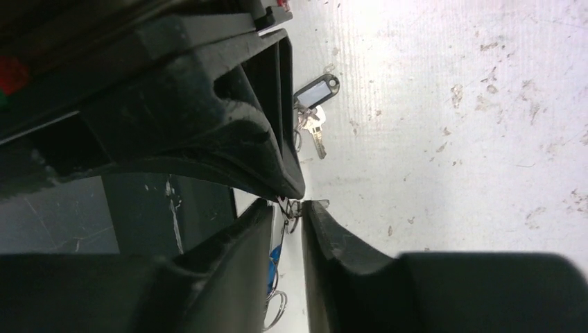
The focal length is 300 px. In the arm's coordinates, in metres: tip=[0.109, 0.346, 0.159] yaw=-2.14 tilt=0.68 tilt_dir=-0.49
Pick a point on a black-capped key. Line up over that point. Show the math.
Black-capped key: at (315, 90)
Where the gripper would land: (285, 202)
Gap right in the image ≈ 0.015 m
Gap up in the image ≈ 0.062 m
Image right, in the arm's axes = (cos(yaw), sin(yaw)) = (cos(-2.14), sin(-2.14)) = (-0.539, -0.842)
Image up, in the arm's axes = (-sin(yaw), cos(yaw)) = (0.842, -0.539)
Move = gap right · image right + gap up · image up = 0.015 · (-0.539, -0.842) + 0.062 · (0.842, -0.539) = (0.044, -0.046) m
Goal = tip + move = (0.109, 0.346) + (0.044, -0.046) = (0.153, 0.300) m
Distance to move = √(0.044² + (-0.046)²) = 0.064 m
Lined up before the move (within 0.02 m)? 0.064 ≥ 0.02, so no
